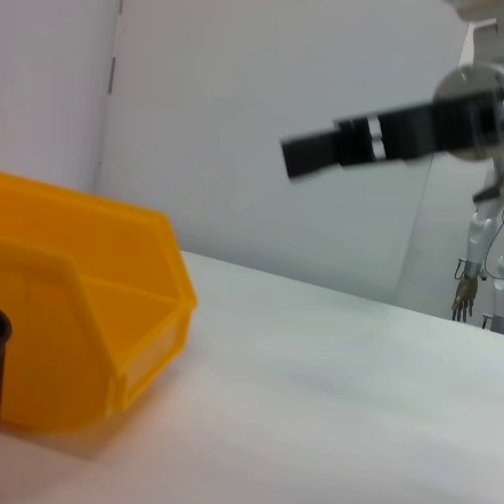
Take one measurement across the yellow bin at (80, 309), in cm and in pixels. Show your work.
Physical size ≈ 17.5 cm
Opposite edges: (29, 434), (90, 196)
Apparent size = sqrt((90 - 29)^2 + (434 - 196)^2) = 246 px
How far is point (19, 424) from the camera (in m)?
0.420
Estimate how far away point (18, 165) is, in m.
0.675
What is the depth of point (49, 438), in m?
0.421
